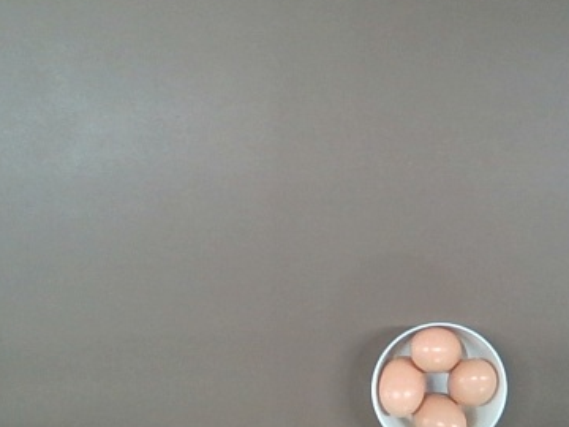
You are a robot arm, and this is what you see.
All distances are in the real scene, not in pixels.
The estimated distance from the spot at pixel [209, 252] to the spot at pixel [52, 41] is 240 mm.
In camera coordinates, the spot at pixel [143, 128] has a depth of 587 mm.
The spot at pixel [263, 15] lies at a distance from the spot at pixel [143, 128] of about 152 mm.
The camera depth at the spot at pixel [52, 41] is 594 mm.
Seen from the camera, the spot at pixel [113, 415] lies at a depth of 594 mm.
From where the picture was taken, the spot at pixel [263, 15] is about 574 mm away.
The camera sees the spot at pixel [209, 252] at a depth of 583 mm.
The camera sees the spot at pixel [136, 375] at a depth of 592 mm.
